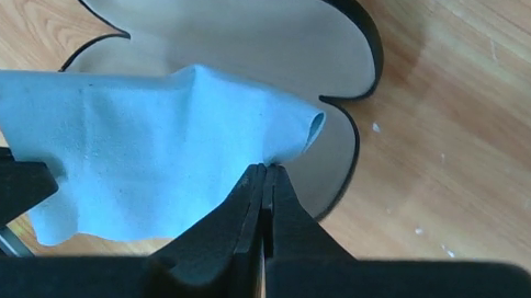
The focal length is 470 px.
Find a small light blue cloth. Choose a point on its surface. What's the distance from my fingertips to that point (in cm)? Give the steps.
Where the fingertips would meet: pixel (267, 176), depth ~ 14.9 cm
Small light blue cloth: pixel (146, 144), depth ~ 15.8 cm
Ahead = object depth - fingertip depth = 15.8 - 14.9 = 0.9 cm
Right of the fingertips ~ -4.1 cm
Down from the fingertips ~ -1.0 cm
Distance = sqrt(ahead**2 + right**2 + down**2) = sqrt(0.9**2 + (-4.1)**2 + (-1.0)**2) = 4.3 cm
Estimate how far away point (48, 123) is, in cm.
14.9
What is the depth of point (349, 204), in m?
0.213
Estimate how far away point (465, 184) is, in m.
0.187
